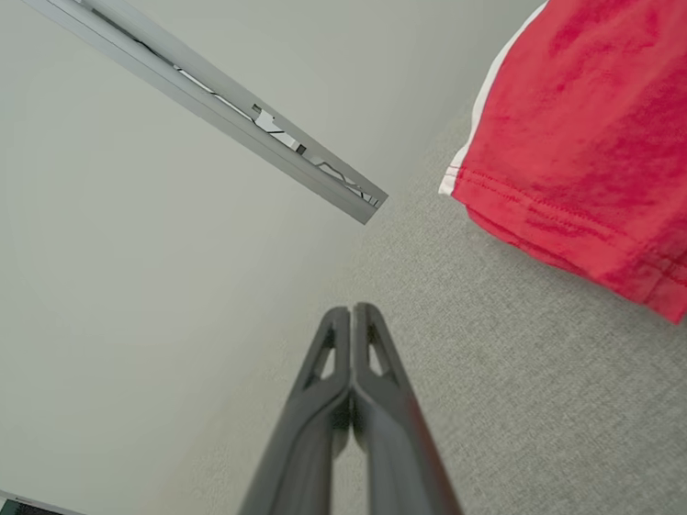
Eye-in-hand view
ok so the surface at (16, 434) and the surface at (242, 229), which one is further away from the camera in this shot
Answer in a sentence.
Given the surface at (16, 434) and the surface at (242, 229), the farther one from the lens is the surface at (16, 434).
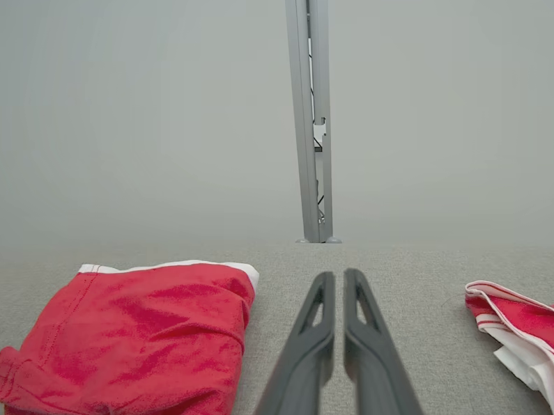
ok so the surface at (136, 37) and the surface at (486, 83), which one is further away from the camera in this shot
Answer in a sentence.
Given the surface at (136, 37) and the surface at (486, 83), the farther one from the lens is the surface at (136, 37).
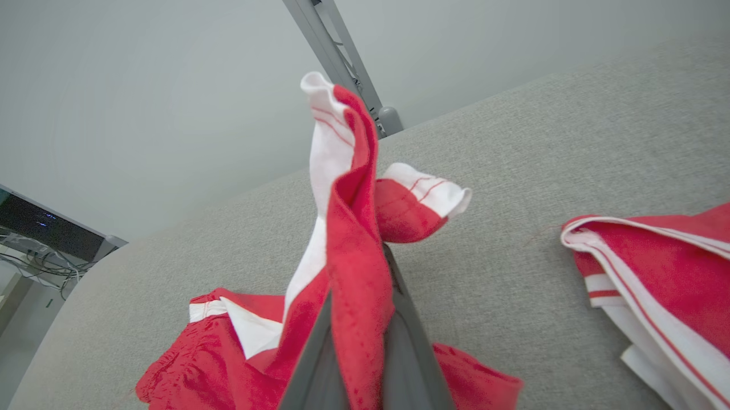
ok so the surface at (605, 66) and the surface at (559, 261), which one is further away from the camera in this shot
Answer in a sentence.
Given the surface at (605, 66) and the surface at (559, 261), the farther one from the lens is the surface at (605, 66).
